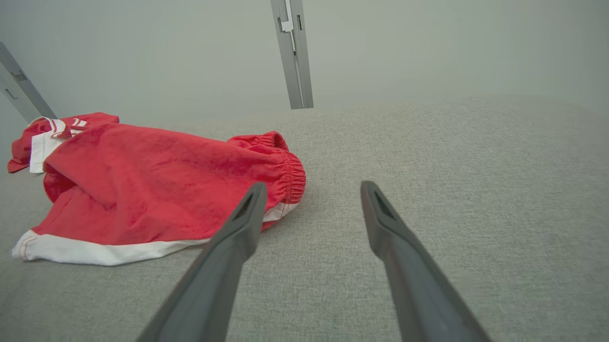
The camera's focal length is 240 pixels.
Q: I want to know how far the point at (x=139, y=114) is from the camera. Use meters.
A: Approx. 0.852 m.
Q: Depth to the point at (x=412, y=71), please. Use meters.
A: Approx. 0.659 m.
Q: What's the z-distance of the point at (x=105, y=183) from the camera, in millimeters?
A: Approx. 245 mm.
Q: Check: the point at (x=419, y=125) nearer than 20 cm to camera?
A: No.
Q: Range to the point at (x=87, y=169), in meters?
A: Approx. 0.251 m.
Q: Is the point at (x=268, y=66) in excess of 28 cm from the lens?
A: Yes.
